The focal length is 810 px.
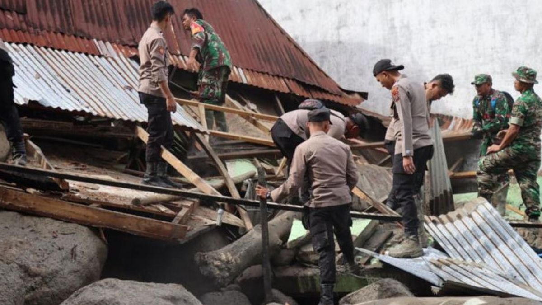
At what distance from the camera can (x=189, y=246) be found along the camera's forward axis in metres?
8.05

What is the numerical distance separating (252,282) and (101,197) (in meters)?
1.73

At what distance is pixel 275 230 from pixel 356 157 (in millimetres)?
4619

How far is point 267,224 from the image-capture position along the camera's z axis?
7.47 meters

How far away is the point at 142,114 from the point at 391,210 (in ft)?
10.7

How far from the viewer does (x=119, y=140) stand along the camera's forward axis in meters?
10.0

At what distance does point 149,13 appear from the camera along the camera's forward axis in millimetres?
12664

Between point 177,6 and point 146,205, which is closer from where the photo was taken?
point 146,205

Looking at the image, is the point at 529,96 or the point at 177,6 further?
the point at 177,6

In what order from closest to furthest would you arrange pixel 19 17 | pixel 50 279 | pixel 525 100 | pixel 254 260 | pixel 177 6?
1. pixel 50 279
2. pixel 254 260
3. pixel 525 100
4. pixel 19 17
5. pixel 177 6

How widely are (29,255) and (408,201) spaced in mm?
3478

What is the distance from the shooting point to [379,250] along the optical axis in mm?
8273

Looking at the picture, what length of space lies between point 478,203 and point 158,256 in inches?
143

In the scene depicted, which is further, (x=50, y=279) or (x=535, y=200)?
(x=535, y=200)

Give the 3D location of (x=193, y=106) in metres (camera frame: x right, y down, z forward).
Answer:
(-1.05, -0.63, 10.95)

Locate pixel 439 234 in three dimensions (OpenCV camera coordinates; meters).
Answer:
(1.76, 0.85, 8.43)

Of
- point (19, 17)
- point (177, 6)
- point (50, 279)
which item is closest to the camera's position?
point (50, 279)

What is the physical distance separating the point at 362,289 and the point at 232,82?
6473mm

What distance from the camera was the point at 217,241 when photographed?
27.4ft

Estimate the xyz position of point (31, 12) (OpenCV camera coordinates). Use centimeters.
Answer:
(-334, -196, 1128)

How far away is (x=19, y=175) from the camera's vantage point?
7.24 m

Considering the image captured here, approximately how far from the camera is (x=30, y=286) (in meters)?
6.50

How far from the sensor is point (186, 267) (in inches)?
308
